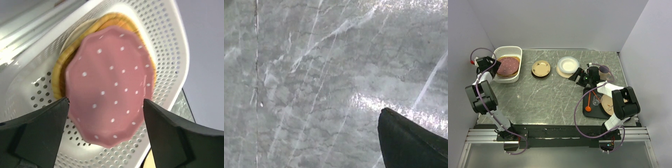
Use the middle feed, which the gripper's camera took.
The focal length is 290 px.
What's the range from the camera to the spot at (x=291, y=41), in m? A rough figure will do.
The camera is 0.26 meters from the spot at (x=291, y=41).
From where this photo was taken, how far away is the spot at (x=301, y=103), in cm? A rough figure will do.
I'd estimate 27 centimeters.
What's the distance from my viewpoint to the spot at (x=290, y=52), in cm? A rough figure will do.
Looks like 27 centimeters.
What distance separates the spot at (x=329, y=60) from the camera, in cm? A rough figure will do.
Roughly 24 centimeters.
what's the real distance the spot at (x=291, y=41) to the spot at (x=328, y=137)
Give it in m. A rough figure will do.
~0.09 meters
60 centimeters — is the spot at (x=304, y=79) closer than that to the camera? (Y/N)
Y.
